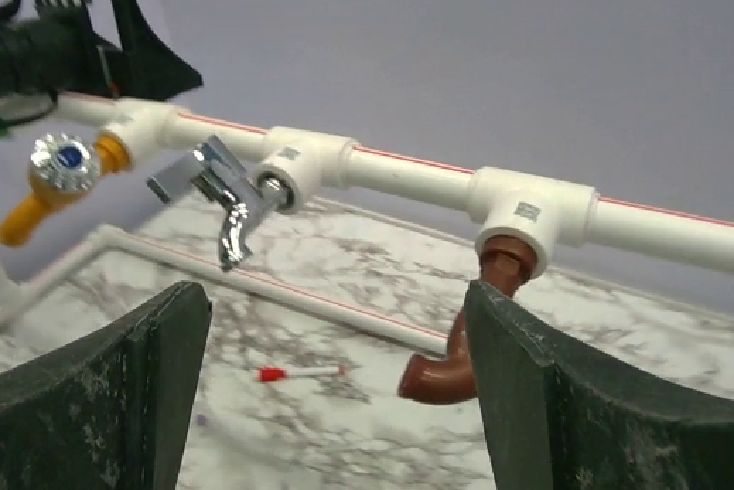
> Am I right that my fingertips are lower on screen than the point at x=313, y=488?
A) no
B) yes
A)
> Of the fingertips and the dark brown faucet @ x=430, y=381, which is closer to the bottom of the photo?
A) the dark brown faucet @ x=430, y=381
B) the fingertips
A)
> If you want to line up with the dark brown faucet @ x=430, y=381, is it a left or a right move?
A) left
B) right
B)
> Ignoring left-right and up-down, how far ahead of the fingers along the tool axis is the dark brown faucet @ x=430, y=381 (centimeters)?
1.4 centimeters.
